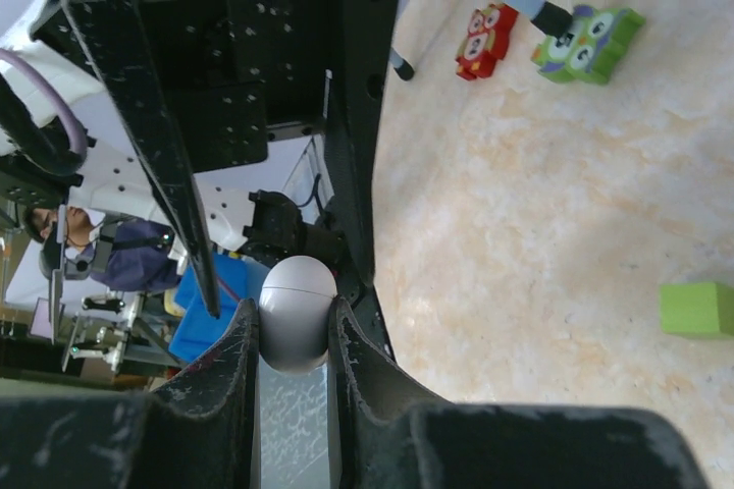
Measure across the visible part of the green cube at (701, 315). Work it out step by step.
Actual size ≈ 2.7 cm
Opposite edges: (701, 283), (701, 337)
Size in pixels = 337 − 283 = 54 px
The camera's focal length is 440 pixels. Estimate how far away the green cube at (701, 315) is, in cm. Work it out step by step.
Distance = focal length × actual size / size in pixels = 440 × 2.7 / 54 = 22.0 cm
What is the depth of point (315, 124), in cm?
21.4
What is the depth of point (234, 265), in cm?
97.7
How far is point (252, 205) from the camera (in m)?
0.534
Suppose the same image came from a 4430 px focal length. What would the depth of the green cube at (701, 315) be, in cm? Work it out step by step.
Distance = focal length × actual size / size in pixels = 4430 × 2.7 / 54 = 221.5 cm
